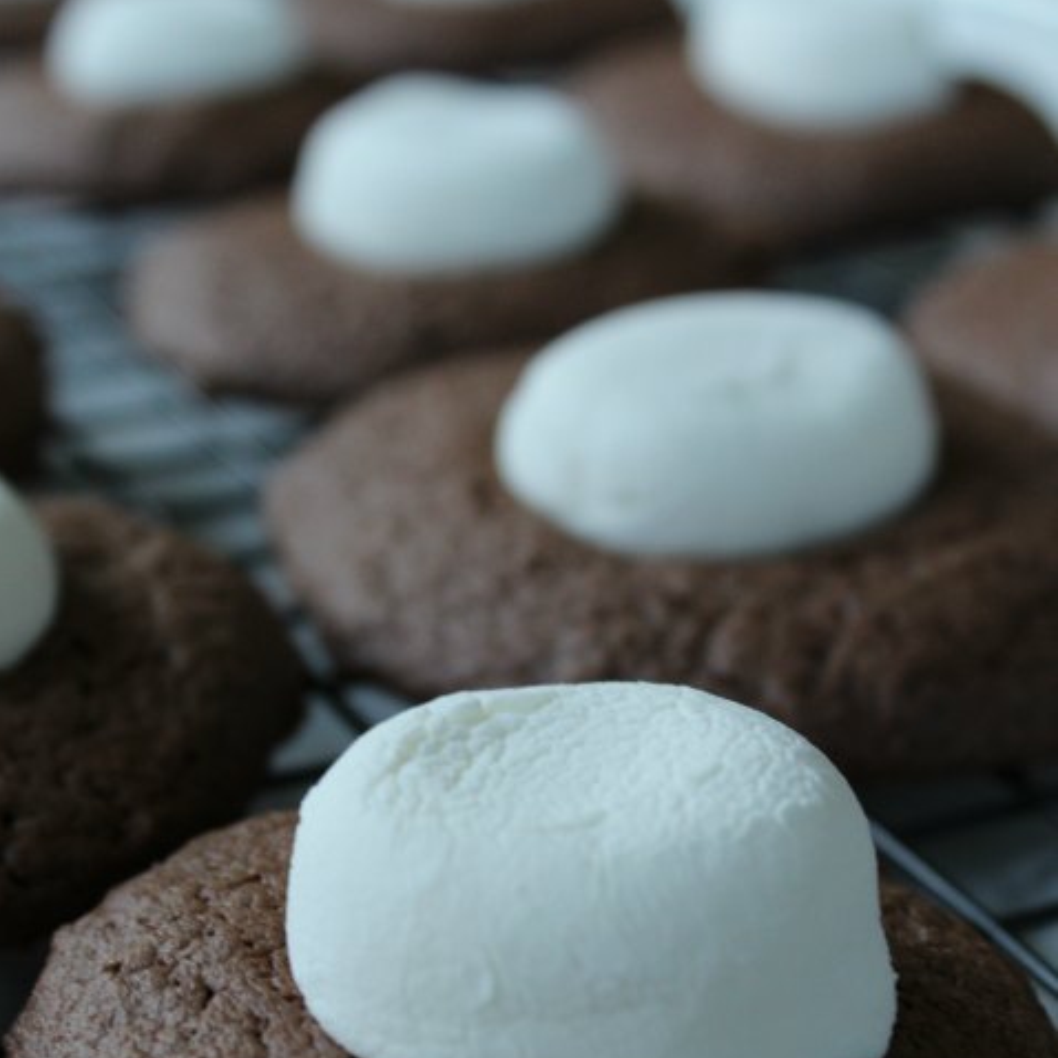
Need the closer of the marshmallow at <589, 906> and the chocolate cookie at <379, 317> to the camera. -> the marshmallow
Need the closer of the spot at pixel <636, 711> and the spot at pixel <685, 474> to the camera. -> the spot at pixel <636, 711>
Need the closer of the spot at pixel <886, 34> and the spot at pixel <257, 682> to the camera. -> the spot at pixel <257, 682>
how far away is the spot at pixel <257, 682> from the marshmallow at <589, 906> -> roughly 0.073 m
